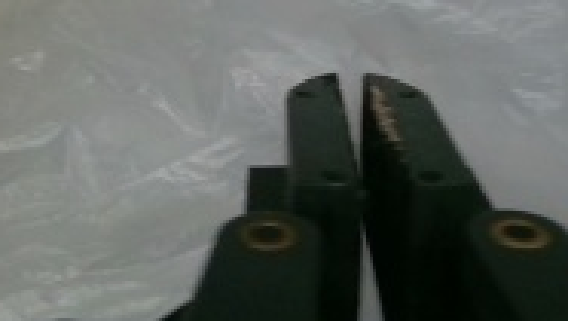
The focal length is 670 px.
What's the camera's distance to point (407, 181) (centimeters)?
About 8.4 centimeters
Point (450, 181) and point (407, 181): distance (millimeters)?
About 5 millimeters
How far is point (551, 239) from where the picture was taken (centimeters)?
About 7.2 centimeters
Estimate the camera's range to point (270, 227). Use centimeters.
About 7.9 centimeters
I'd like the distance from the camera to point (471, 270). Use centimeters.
About 7.2 centimeters
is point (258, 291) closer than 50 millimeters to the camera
No
